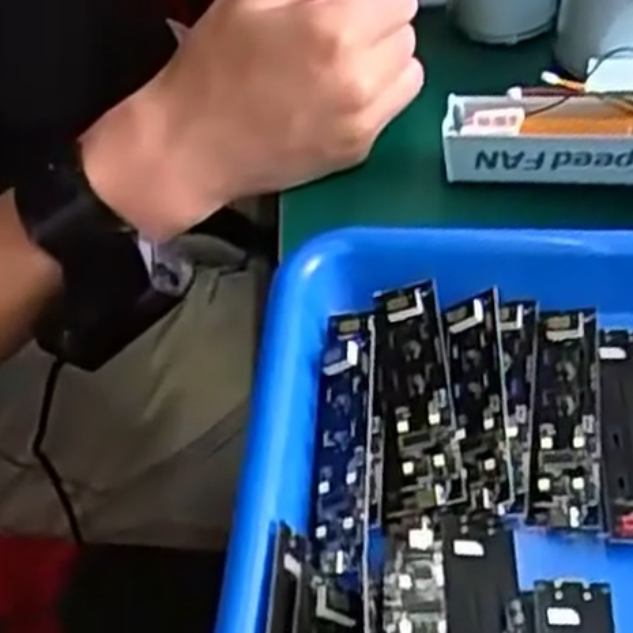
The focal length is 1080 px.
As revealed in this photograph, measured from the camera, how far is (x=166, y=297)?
1.421ft

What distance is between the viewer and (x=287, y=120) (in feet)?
1.456

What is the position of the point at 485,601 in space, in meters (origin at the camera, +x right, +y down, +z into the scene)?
(0.051, 0.086, 0.324)

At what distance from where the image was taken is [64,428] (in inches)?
24.28

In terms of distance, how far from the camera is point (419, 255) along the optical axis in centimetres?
40.5

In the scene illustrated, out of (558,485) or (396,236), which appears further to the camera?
(396,236)

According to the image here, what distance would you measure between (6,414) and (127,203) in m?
0.204

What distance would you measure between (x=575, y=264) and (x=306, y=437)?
12.0 centimetres

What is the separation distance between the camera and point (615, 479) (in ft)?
1.155

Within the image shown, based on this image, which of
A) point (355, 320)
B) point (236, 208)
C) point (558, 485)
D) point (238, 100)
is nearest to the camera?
point (558, 485)

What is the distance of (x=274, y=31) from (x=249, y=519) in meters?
0.204

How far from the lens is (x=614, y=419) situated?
0.369 metres

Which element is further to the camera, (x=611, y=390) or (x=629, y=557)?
(x=611, y=390)

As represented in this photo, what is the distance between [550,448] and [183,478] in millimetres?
283

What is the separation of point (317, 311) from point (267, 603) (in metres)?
0.123

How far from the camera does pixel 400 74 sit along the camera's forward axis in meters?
0.463

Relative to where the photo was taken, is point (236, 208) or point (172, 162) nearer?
point (172, 162)

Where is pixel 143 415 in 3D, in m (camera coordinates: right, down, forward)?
(-0.097, 0.056, 0.609)

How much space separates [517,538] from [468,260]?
0.110 metres

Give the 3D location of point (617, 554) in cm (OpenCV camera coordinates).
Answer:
(9.5, 7.5, 33.5)

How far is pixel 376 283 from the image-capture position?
40.7 cm

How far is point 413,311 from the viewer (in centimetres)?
39.2

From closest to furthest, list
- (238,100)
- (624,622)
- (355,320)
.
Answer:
1. (624,622)
2. (355,320)
3. (238,100)
